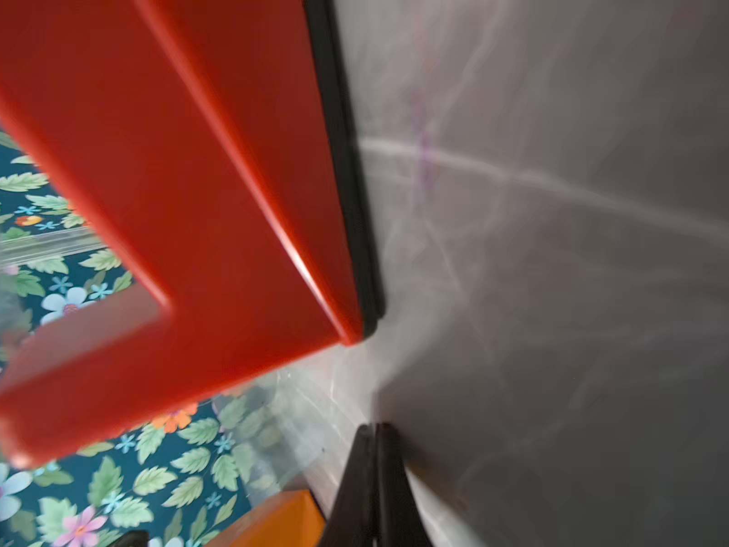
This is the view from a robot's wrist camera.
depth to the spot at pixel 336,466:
0.146 meters
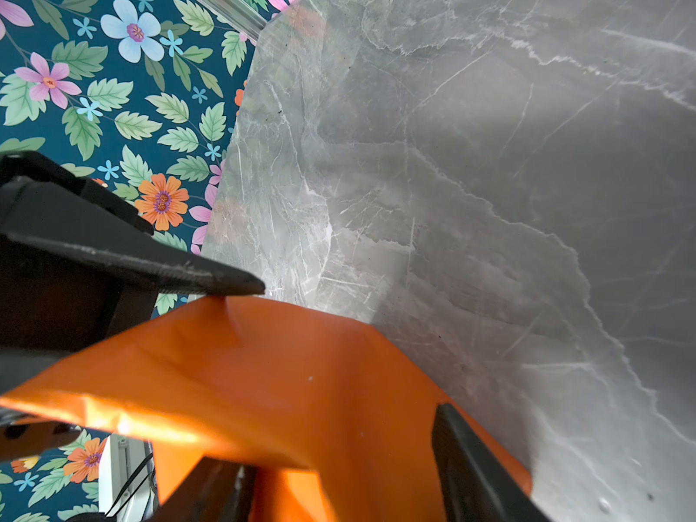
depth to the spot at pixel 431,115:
0.227 meters
